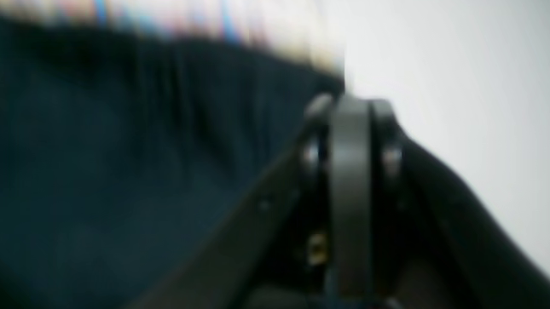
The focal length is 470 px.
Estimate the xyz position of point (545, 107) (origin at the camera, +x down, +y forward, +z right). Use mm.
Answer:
(-41, 371, 233)

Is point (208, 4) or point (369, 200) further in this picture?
point (208, 4)

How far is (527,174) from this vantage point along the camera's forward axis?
0.327 metres

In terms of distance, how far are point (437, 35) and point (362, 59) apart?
86 millimetres

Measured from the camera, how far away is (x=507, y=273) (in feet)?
0.196

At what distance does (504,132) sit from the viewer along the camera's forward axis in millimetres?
343

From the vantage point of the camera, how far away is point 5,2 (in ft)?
0.968

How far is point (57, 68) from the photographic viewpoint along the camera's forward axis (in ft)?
0.896

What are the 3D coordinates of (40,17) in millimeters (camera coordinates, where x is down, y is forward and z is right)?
(-77, 292, -129)

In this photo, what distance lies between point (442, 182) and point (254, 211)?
3.3cm

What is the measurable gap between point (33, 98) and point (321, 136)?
21.3 cm

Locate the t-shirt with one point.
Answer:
[25, 168]

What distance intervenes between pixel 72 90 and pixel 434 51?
0.854 feet

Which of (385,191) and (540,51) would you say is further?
(540,51)

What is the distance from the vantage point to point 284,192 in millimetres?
84

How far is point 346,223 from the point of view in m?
0.090

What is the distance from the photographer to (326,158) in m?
0.092
